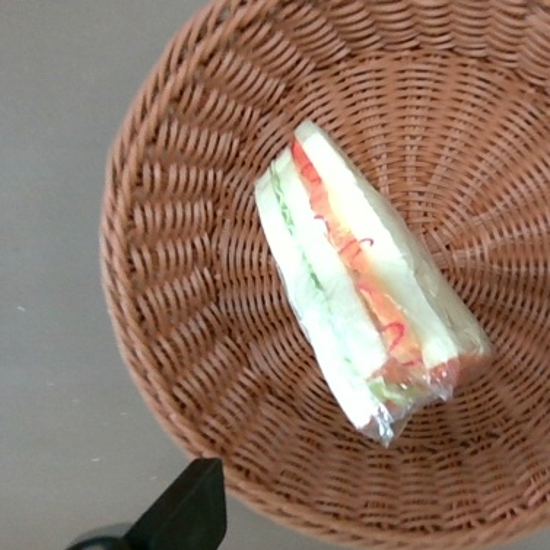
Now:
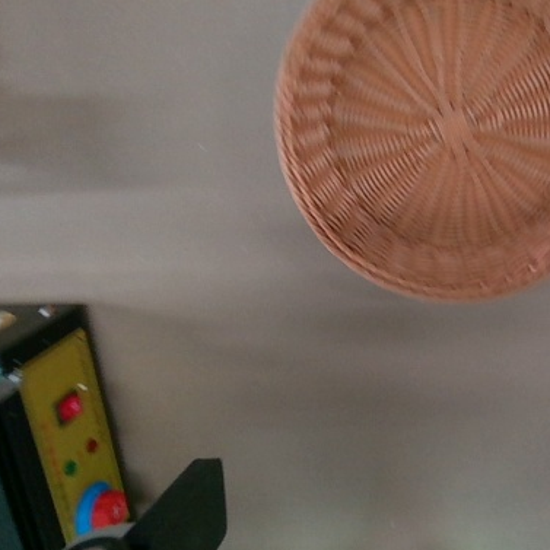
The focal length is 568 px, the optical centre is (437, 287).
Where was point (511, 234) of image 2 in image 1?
[517, 423]
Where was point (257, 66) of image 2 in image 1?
[97, 181]
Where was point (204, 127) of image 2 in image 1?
[22, 278]
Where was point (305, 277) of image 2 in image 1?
hidden
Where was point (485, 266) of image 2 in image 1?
[476, 483]
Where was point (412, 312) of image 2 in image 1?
[367, 548]
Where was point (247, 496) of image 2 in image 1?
out of view
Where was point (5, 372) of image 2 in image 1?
out of view
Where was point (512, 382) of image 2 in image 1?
out of view
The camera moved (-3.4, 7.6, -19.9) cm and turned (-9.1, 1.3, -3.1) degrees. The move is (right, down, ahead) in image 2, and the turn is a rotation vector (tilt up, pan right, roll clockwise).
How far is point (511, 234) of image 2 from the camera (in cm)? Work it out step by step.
Match in image 1: (517, 423)
Lens distortion: small
Without the rotation = (517, 423) rotated by (9.1, -1.3, 3.1) degrees = (497, 334)
Shift in y = 334 − 234 = 100 px
Pixels from centre = 334 − 287 = 47 px
Depth = (focal length × move down − pixels from centre × move ahead) / shift = (568 × 7.6 − 47 × (-19.9)) / 100 = (4316.8 − (-935.3)) / 100 = 5252.1 / 100 = 52.5 cm
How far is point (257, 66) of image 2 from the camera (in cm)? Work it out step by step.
Match in image 1: (97, 181)
Lens distortion: small
Without the rotation = (97, 181) rotated by (9.1, -1.3, 3.1) degrees = (72, 62)
Shift in x = 72 − 257 = -185 px
Pixels from centre = 72 − 437 = -365 px
Depth = (focal length × move right − pixels from centre × move ahead) / shift = (568 × (-3.4) − (-365) × (-19.9)) / (-185) = (-1931.2 − 7263.5) / (-185) = -9194.7 / (-185) = 49.7 cm
